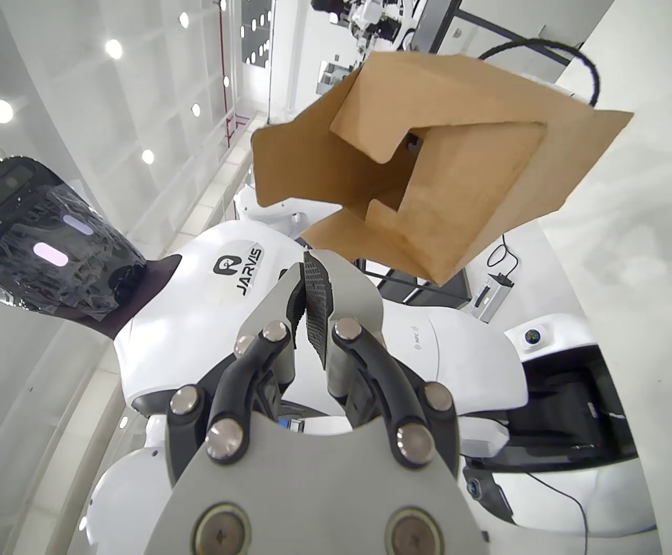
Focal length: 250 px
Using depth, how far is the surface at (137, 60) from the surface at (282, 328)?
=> ~5.545 m.
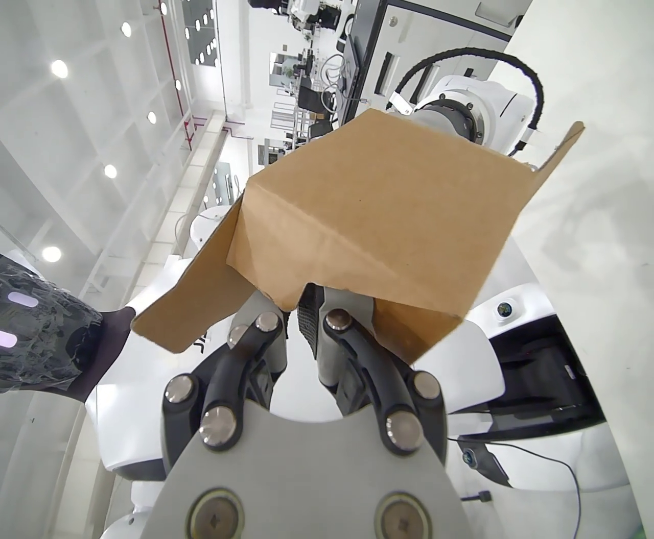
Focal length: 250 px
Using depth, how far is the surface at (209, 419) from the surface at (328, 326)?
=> ~0.042 m.
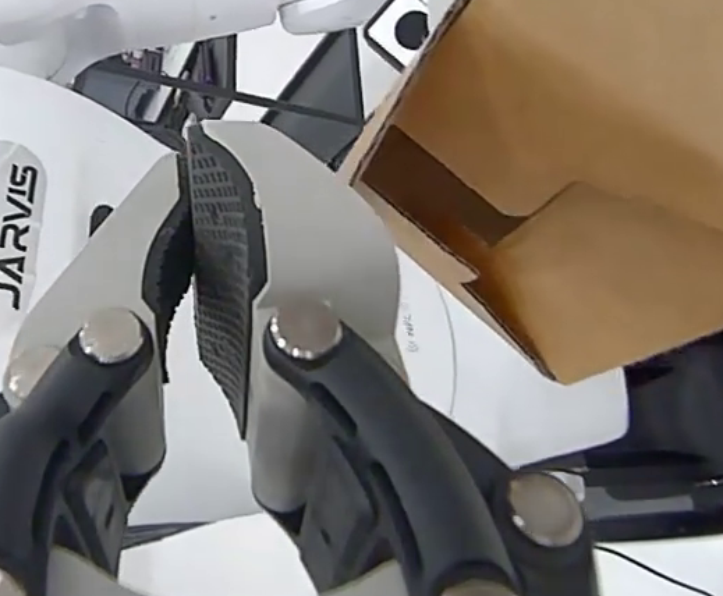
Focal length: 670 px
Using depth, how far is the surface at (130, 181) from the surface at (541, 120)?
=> ~0.271 m.
